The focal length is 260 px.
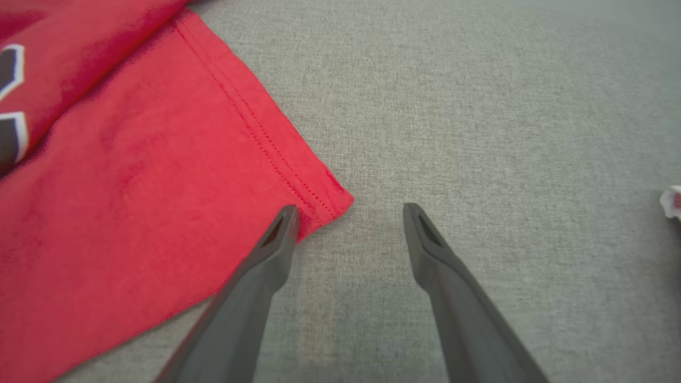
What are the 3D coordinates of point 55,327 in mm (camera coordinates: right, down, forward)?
(-107, 52, 92)

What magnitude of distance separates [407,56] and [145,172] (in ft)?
0.508

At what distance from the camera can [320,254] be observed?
0.106 metres

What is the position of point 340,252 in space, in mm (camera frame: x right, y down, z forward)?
(1, 26, 107)

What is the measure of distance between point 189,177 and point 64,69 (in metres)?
0.095

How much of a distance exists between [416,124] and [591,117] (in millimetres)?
107

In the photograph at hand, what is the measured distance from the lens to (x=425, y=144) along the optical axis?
0.131m

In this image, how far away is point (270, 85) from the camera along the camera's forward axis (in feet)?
0.470

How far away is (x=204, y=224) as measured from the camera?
10.9 cm

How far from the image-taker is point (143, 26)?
148mm

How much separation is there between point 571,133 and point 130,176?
0.225 meters

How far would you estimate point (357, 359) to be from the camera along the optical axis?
9.2cm

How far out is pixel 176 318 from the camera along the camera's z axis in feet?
0.318

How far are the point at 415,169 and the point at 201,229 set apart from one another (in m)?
0.098

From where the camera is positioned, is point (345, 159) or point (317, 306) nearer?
point (317, 306)

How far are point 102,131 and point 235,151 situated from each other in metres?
0.067

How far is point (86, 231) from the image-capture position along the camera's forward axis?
0.344ft

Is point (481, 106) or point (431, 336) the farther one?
point (481, 106)

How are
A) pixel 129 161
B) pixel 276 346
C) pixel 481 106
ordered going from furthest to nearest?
1. pixel 481 106
2. pixel 129 161
3. pixel 276 346

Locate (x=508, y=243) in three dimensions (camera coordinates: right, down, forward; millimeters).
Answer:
(74, 23, 112)

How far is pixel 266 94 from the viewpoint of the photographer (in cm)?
13.7

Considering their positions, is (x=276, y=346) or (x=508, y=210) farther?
(x=508, y=210)

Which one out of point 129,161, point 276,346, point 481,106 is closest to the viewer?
point 276,346
